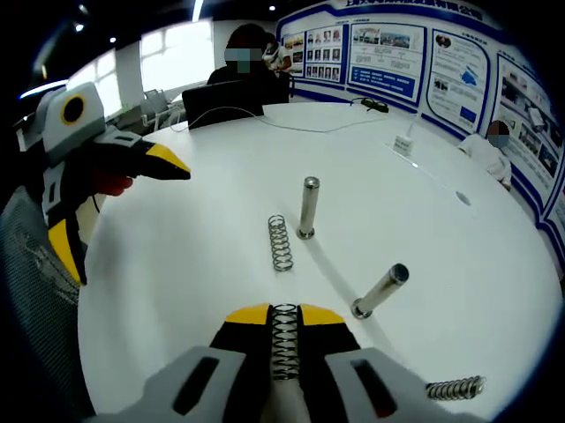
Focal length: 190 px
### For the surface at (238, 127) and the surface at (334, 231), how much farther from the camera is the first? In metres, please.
roughly 0.235 meters

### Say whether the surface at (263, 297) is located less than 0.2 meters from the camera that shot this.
yes

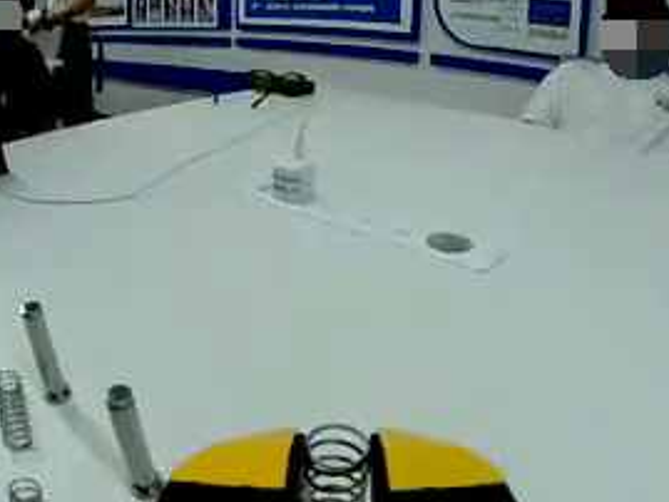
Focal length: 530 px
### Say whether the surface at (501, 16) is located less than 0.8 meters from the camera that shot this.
no

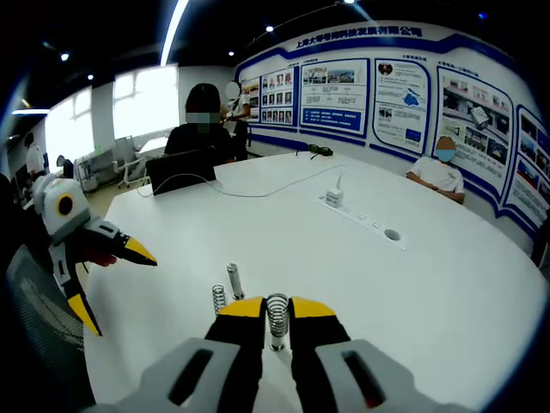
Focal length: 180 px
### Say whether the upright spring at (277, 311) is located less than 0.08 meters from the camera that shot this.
no

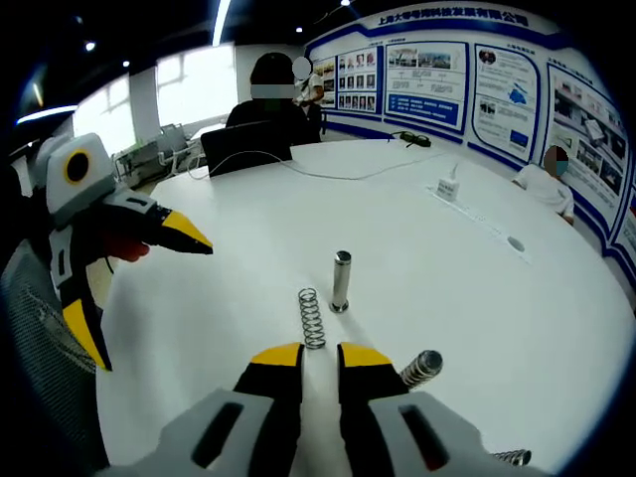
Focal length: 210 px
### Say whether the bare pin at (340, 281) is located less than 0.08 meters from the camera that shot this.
no

